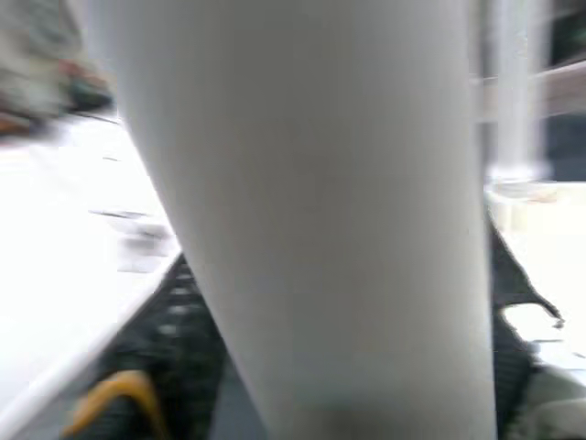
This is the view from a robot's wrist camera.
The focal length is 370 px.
- The leg seen at (310, 211) — depth?
- ~2.0 inches
- Distance of the spot at (238, 299) from the lens?
- ~2.4 inches
- Going by depth from the camera, is the spot at (380, 408) the nearer one relative to the spot at (538, 208)? Yes or no?
- yes
- The spot at (226, 126) is how far from the camera?
- ~1.9 inches
- Distance from the leg seen at (310, 211) to the spot at (226, 126)?
- ~0.6 inches
